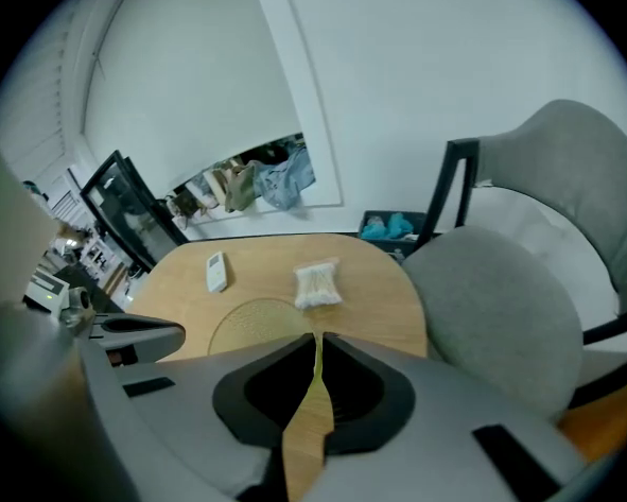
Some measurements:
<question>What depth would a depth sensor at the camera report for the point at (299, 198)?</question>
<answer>79.0 cm</answer>
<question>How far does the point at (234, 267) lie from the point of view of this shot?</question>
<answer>38.8 cm</answer>
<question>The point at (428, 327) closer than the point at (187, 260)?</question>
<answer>yes</answer>
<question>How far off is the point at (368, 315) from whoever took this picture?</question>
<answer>22.3 cm</answer>
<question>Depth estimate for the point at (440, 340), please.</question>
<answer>17.1 cm</answer>
